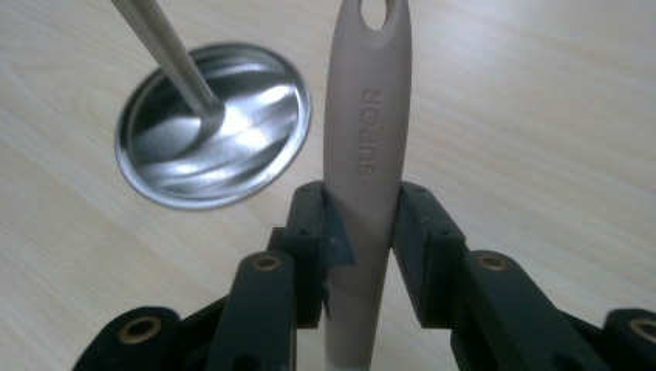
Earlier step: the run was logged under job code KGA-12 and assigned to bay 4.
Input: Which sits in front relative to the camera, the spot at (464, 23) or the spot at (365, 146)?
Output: Of the spot at (464, 23) and the spot at (365, 146), the camera is closer to the spot at (365, 146).
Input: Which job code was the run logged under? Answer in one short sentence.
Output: The run was logged under job code KGA-12.
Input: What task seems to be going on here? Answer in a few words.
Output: Gripping a utensil by its handle
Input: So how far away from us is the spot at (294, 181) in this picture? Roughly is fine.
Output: From the lens, the spot at (294, 181) is about 228 millimetres away.
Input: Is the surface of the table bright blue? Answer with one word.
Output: No
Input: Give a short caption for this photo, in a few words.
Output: Black gripper holding a SUPOR handle
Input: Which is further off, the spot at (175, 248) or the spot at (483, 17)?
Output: Ranking the spot at (175, 248) and the spot at (483, 17) by depth, the farther comes out as the spot at (483, 17).
